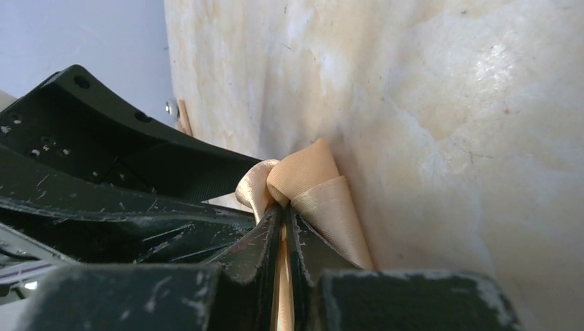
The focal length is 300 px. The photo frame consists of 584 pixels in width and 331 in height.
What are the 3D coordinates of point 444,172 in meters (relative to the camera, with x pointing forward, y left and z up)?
(0.079, -0.040, -0.001)

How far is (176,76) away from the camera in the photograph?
1.522 ft

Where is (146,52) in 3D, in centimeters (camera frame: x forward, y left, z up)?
(52.3, 25.8, 20.4)

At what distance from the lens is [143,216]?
12.8cm

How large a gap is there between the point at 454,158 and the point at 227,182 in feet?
0.429

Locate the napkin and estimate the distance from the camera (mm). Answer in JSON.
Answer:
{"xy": [310, 176], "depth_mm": 119}

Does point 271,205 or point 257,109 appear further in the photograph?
point 257,109

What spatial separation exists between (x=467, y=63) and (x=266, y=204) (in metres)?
0.092

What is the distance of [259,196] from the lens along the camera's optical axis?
132 mm

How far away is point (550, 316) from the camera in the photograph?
0.062 metres

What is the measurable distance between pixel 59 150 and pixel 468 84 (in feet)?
0.572

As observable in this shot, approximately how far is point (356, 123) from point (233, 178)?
9.2 centimetres

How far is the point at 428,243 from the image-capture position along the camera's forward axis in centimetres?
8.8

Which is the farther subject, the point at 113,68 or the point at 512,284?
the point at 113,68

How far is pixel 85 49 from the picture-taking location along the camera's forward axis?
0.481 meters

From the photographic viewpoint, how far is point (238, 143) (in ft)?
0.778

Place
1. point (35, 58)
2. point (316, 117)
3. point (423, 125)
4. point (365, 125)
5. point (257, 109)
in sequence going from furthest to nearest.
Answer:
point (35, 58) > point (257, 109) > point (316, 117) > point (365, 125) > point (423, 125)

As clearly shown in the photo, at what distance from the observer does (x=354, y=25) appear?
0.099m
